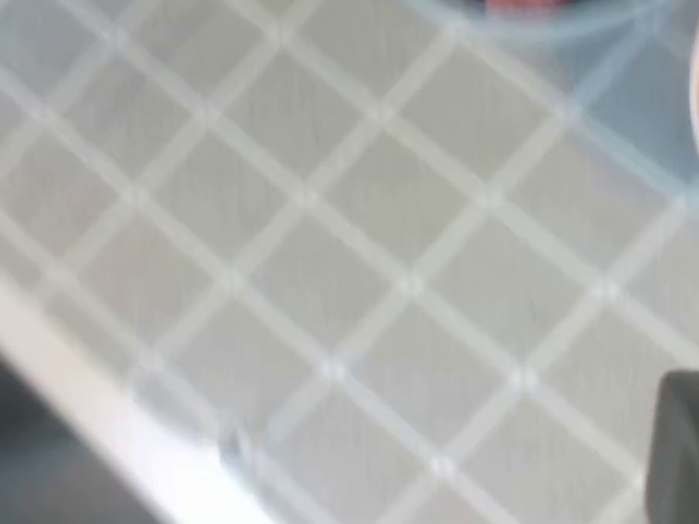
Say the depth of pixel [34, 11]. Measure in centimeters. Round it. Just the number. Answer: 35
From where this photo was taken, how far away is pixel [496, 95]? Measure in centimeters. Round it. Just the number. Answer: 31
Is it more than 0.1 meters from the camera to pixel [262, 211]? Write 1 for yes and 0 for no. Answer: 1
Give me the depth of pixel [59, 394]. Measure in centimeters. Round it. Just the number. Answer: 33
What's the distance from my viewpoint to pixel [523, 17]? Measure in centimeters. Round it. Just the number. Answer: 29
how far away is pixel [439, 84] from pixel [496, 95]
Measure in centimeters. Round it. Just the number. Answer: 2
